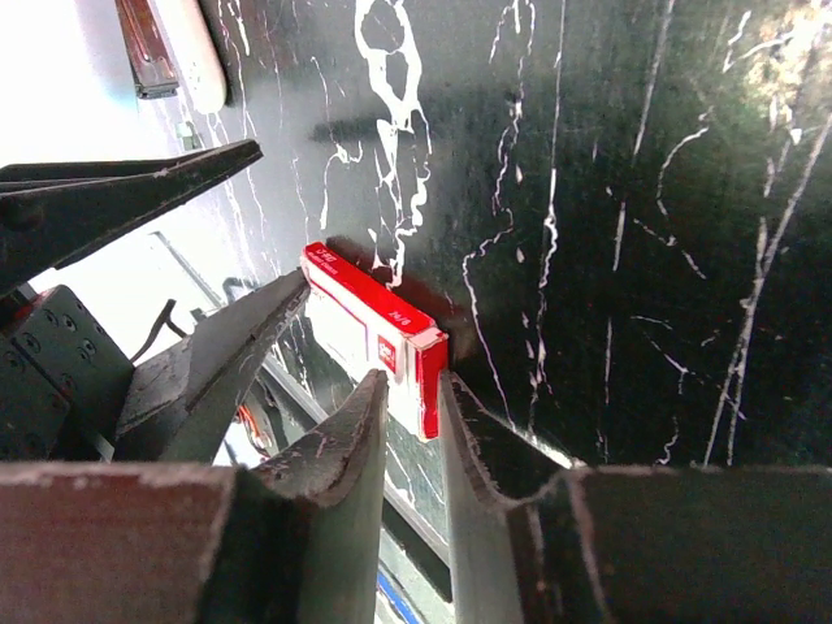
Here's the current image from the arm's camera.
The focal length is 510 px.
1. To get my fingers lined up with the stapler at x=163, y=52, which way and how far do I move sideways in cm?
10.0 centimetres to the left
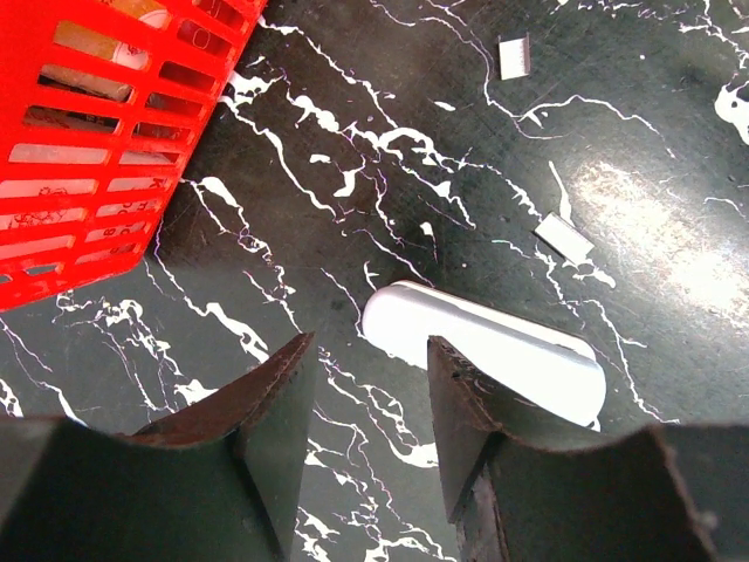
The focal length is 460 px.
2. To get my fingers lined up with the red basket at x=70, y=234, which way and how far do I move sideways in cm?
13.6 centimetres to the left
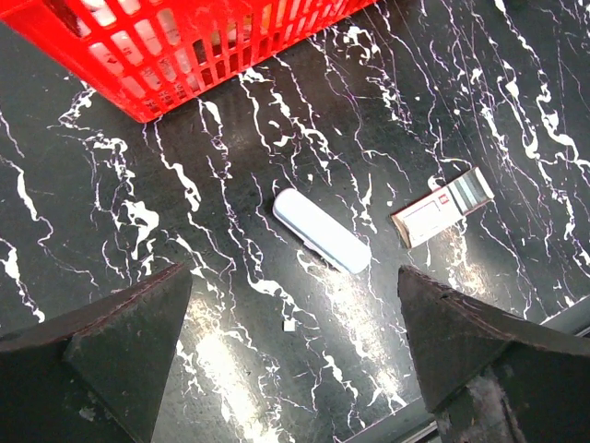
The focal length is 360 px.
3. To get my fingers lined up with the staples at x=442, y=208, which way and how far do I move sideways in cm?
15.8 centimetres to the right
